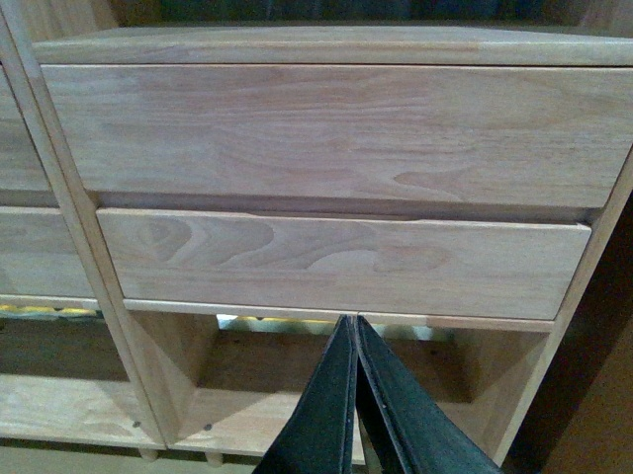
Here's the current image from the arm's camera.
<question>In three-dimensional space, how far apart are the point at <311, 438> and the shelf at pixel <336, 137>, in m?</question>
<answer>That's roughly 0.340m.</answer>
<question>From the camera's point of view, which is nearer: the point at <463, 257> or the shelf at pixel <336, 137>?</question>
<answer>Pretty sure it's the shelf at pixel <336, 137>.</answer>
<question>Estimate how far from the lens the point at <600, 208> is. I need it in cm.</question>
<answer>Maybe 40.1cm.</answer>
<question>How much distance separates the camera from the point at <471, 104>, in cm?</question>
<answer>It's roughly 34.8cm from the lens.</answer>
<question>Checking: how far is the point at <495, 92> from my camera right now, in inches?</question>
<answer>Roughly 13.4in.</answer>
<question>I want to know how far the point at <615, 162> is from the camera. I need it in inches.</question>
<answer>Maybe 14.4in.</answer>
